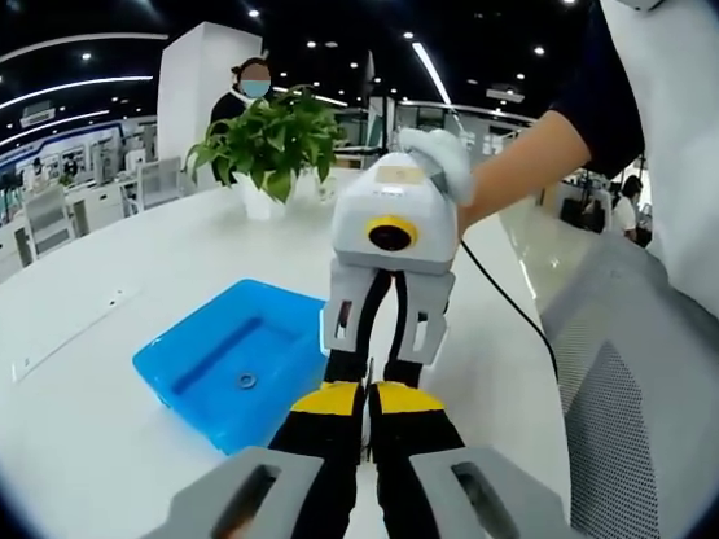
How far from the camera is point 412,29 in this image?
2623 millimetres

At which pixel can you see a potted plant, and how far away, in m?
(270, 143), 0.487 m

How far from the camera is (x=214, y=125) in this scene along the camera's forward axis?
0.566m

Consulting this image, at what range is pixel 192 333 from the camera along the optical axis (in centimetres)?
22.5

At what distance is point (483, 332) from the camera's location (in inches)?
12.04

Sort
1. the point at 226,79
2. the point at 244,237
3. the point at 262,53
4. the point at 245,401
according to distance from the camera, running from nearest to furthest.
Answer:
the point at 245,401 < the point at 244,237 < the point at 226,79 < the point at 262,53

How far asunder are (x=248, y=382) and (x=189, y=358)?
0.066 meters

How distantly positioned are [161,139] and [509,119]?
6.203 m

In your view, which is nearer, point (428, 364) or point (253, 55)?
point (428, 364)

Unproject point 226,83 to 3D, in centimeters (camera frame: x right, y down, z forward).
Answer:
(-164.5, -224.3, 247.1)

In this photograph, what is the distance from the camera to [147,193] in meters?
1.880

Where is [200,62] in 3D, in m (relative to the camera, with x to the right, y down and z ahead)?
(-1.828, -2.312, 2.028)

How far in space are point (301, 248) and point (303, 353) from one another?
1.045 feet

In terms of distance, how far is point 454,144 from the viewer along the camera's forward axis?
137 mm

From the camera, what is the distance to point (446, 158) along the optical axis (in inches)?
5.35

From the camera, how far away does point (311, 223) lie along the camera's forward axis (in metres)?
0.654

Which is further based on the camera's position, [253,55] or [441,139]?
[253,55]

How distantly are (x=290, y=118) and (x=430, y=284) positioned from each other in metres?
0.522
